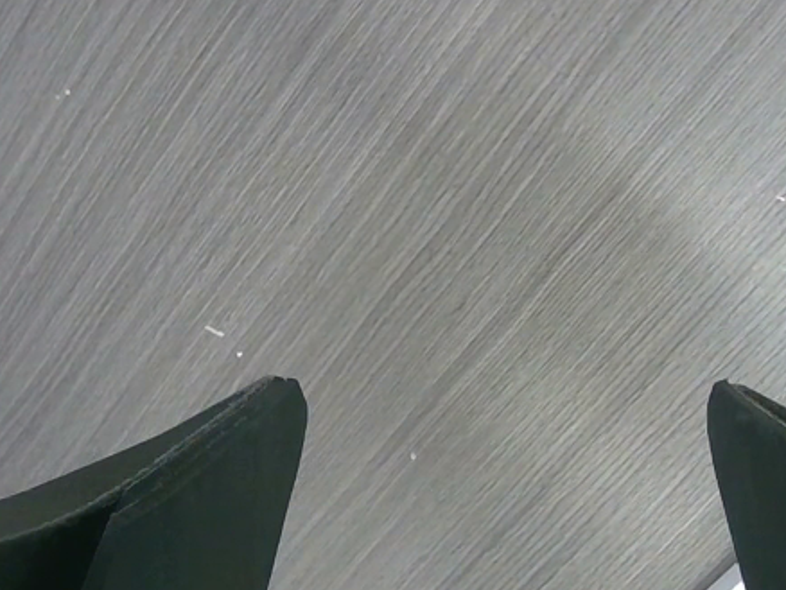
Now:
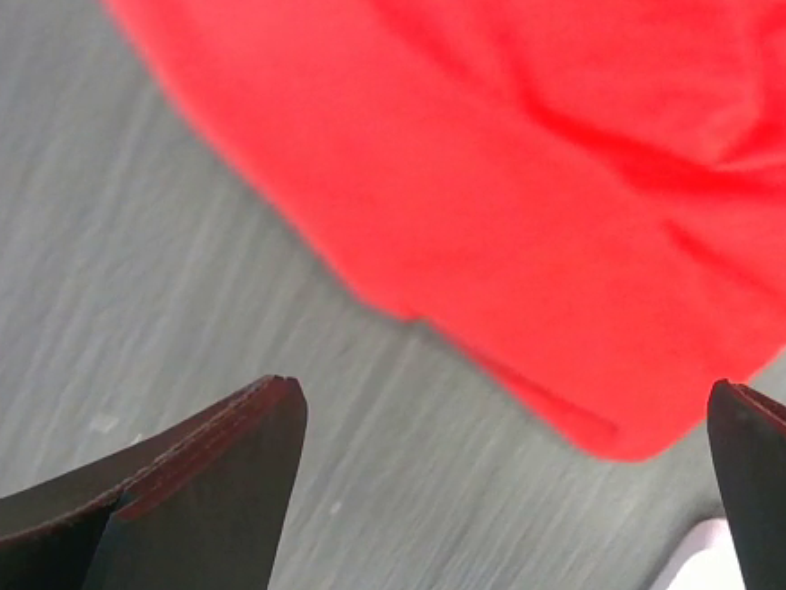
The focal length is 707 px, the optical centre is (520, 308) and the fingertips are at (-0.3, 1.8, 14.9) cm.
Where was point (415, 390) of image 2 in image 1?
[517, 359]
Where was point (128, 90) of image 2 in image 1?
[306, 30]
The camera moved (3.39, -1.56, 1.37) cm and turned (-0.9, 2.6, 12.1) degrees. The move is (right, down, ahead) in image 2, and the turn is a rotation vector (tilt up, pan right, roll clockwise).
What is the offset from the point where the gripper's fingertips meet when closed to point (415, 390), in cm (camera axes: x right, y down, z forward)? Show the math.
Same point in image 1: (517, 359)
Lens distortion: small
Corrected for the turn = (517, 359) rotated by (0.9, -2.6, -12.1) degrees = (495, 351)
Disparity in x = 495 - 415 = 80 px
Pixels from centre = 495 - 520 = -25 px
Depth = (focal length * move right - pixels from centre * move ahead) / disparity = (707 * 3.39 - (-25) * 1.37) / 80 = (2396.73 - (-34.25)) / 80 = 2430.98 / 80 = 30.4 cm
Right of the camera = (x - centre x) * depth / focal length = (415 - 520) * 30.4 / 707 = -4.5 cm
Down from the camera = (y - centre y) * depth / focal length = (390 - 308) * 30.4 / 707 = 3.5 cm
Offset = (right, down, depth) - fingertips = (-4.5, 3.5, 30.4) - (-0.3, 1.8, 14.9) = (-4.2, 1.7, 15.5) cm
Between the fingers? no
